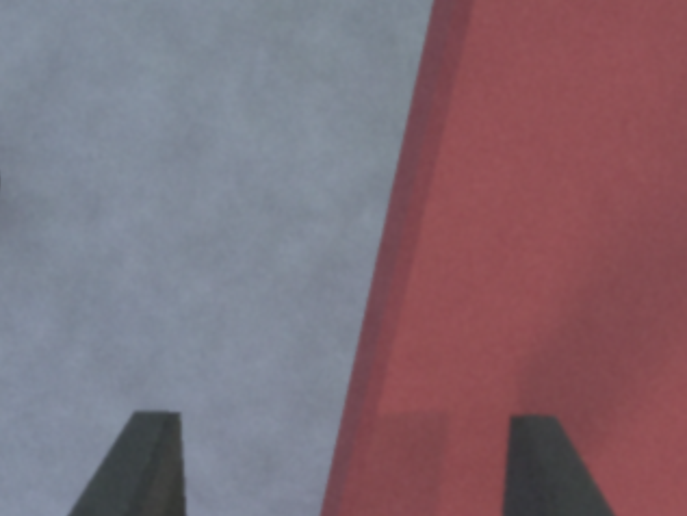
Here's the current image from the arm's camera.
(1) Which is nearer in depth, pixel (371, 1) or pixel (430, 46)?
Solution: pixel (430, 46)
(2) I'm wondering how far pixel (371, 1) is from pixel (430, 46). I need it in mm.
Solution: 915
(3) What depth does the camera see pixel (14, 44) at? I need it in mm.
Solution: 1020
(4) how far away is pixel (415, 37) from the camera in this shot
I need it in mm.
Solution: 1022
